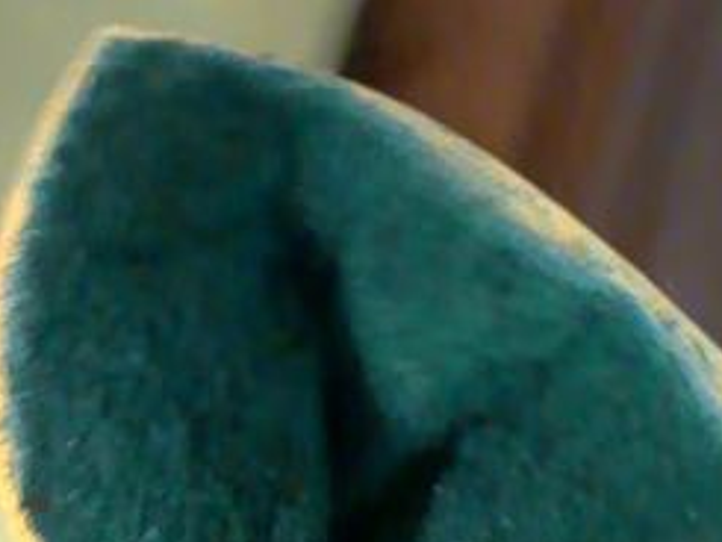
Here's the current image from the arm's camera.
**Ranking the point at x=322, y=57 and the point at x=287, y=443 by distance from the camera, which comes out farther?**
the point at x=322, y=57

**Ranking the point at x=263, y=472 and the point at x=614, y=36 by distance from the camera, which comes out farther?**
the point at x=614, y=36

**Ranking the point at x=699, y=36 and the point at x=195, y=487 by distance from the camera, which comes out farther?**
the point at x=699, y=36

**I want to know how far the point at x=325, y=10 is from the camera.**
about 18.5 centimeters

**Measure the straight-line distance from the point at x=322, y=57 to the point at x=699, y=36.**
about 6.6 centimeters

